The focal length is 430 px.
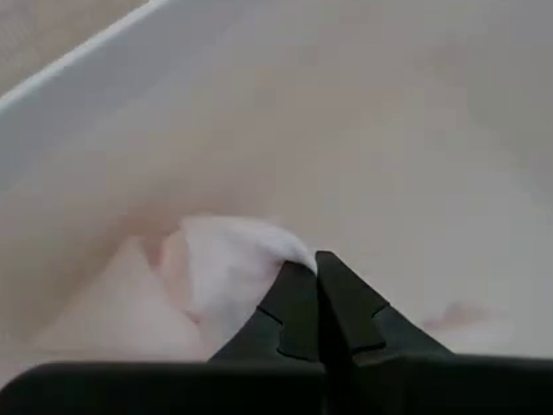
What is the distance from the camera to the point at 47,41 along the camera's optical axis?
25.0 centimetres

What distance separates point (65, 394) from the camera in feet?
0.11

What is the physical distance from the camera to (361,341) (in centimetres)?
6.5

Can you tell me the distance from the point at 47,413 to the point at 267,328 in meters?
0.04

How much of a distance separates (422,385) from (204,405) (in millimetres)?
22

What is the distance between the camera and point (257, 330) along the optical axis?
68mm

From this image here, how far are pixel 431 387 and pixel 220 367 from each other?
0.02 meters

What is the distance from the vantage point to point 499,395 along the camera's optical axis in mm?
36

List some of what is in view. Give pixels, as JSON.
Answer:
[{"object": "pale pink garment", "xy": [215, 272]}]

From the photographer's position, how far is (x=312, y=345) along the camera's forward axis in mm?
67

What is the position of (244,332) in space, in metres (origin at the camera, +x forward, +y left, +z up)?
(0.068, 0.005, -0.020)

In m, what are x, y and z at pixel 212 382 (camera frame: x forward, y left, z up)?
(0.035, 0.005, -0.014)

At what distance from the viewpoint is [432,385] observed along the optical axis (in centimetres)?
4.2

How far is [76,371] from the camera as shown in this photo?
35 mm
